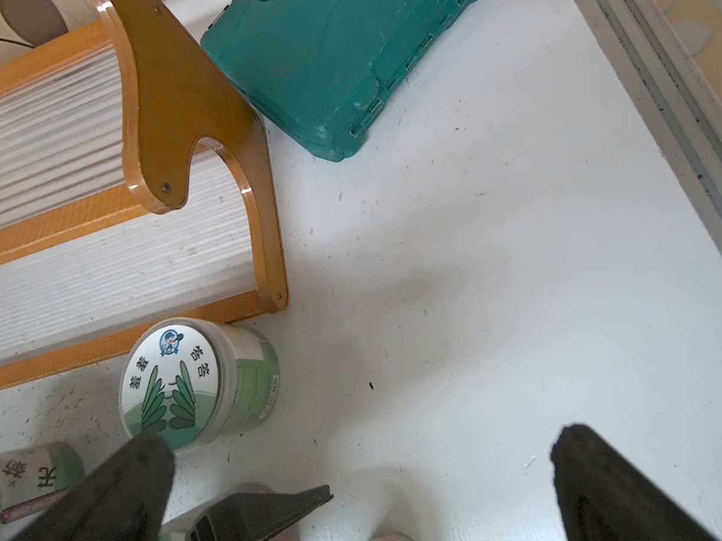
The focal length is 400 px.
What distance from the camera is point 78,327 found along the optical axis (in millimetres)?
414

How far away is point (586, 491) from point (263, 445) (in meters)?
0.30

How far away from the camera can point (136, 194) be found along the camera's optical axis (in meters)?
0.21

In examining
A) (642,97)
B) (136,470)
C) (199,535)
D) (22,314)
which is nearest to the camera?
(136,470)

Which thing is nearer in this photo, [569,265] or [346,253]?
[569,265]

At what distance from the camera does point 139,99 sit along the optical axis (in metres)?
0.21

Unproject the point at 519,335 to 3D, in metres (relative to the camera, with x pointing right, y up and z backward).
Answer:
(0.121, -0.045, -0.312)

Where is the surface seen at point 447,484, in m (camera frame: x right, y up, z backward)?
(0.063, -0.143, -0.306)

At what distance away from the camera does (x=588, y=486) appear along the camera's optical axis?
3.40 inches

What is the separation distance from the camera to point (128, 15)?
0.702ft

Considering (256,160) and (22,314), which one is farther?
(22,314)

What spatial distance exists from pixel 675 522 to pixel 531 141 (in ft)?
1.04

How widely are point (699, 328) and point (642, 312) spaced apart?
3.5cm

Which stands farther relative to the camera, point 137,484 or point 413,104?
point 413,104

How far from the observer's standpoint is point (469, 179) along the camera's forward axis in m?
0.34

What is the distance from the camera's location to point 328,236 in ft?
1.19

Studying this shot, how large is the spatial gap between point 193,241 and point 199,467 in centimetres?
19.1

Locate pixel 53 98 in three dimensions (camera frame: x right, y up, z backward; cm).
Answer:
(-21.8, 11.4, -26.6)

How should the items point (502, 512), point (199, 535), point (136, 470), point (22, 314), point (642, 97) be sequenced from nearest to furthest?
point (136, 470)
point (199, 535)
point (502, 512)
point (642, 97)
point (22, 314)

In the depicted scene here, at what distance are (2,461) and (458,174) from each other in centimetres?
43.9

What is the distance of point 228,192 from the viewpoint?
0.40 meters

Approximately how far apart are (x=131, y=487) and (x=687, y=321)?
344 mm

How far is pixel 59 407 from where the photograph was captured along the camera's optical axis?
40.4 centimetres
